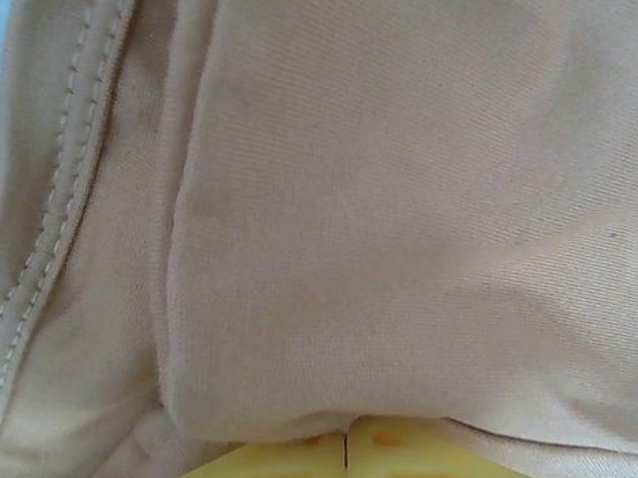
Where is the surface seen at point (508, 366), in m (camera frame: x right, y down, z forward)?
(0.034, 0.023, 0.094)

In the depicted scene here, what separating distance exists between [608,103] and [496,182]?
22 mm

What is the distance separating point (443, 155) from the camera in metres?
0.082

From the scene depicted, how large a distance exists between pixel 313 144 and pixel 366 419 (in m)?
0.044

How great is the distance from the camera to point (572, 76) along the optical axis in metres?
0.082

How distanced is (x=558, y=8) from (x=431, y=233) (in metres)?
0.039

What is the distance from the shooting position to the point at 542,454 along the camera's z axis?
0.099 meters

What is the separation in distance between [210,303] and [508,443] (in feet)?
0.204

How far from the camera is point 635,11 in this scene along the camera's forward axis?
0.265 feet

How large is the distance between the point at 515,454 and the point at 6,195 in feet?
0.319

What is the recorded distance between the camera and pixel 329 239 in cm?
8.3

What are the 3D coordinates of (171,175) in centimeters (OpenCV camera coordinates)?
(-2.2, -0.9, 8.0)

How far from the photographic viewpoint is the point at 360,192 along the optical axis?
8.2 cm

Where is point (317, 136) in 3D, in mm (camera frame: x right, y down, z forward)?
(0, -15, 78)

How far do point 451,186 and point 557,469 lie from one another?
0.060 metres

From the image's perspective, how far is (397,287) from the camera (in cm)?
8.8

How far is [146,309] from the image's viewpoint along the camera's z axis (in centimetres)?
8.9

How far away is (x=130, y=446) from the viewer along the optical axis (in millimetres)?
98
